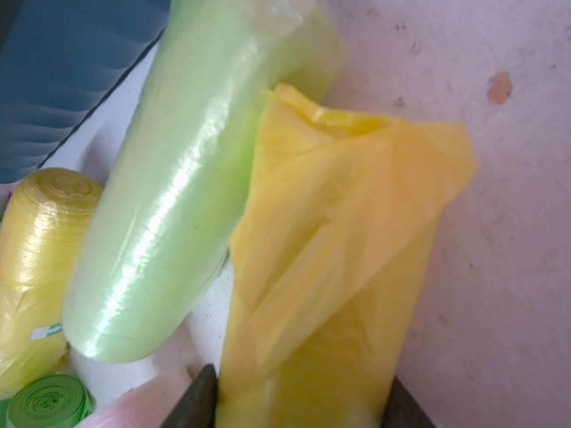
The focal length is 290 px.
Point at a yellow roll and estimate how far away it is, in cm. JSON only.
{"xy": [15, 345], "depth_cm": 18.5}
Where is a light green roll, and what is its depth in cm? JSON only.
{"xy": [248, 35], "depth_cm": 7.2}
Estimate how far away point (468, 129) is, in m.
0.085
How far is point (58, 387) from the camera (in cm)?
21.4
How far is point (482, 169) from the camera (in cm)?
8.4
